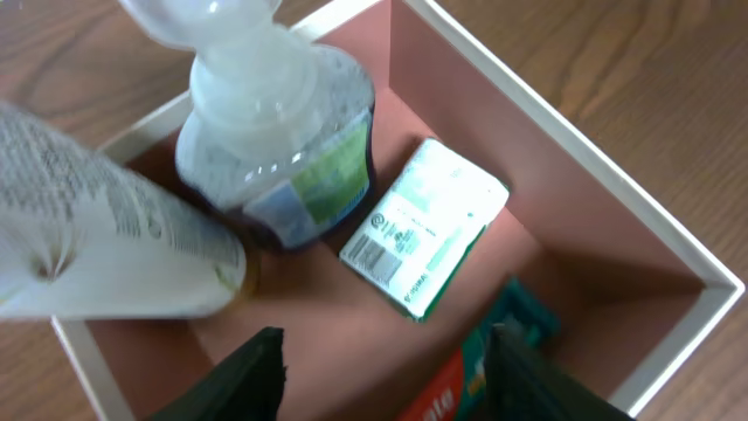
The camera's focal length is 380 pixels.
The horizontal offset in the image from the tool tip to the soap box near <406, 249> is 16 mm to the right.
Along where the gripper points, the separation between its tips and the soap box near <406, 249> is 95 mm.
